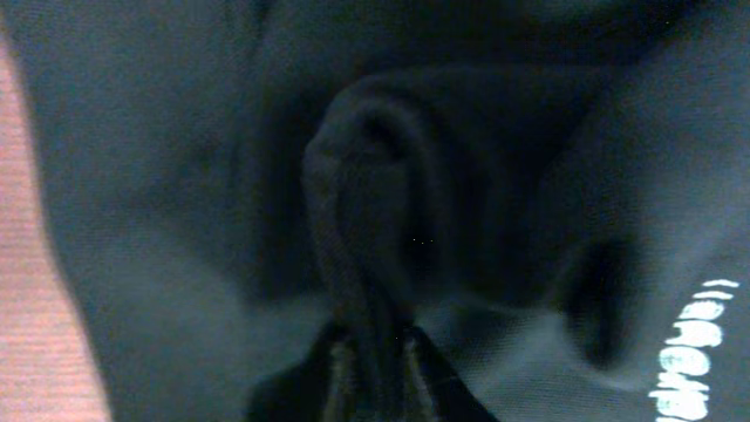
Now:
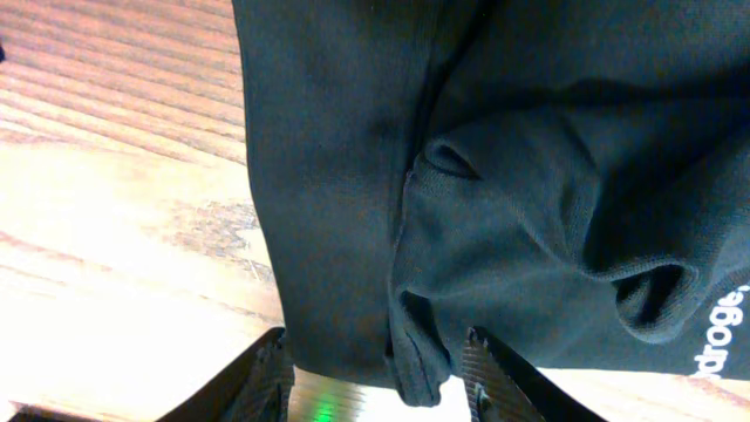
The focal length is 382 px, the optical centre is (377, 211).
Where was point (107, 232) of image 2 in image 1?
out of view
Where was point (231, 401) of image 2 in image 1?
on the gripper
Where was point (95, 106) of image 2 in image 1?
out of view
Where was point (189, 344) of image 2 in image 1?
out of view
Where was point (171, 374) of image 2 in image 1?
out of view
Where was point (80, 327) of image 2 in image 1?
out of view
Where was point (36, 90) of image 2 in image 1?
out of view
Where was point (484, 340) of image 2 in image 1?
on the gripper
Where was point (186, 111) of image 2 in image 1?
out of view
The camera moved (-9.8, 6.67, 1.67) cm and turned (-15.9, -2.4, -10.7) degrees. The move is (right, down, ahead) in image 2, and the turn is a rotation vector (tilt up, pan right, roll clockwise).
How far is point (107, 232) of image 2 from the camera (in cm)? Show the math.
Match in image 1: out of view, so can't triangulate
Depth ≈ 18.6 cm
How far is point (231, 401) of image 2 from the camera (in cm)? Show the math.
Match in image 1: it moves with the camera, so can't triangulate
Depth ≈ 6.0 cm
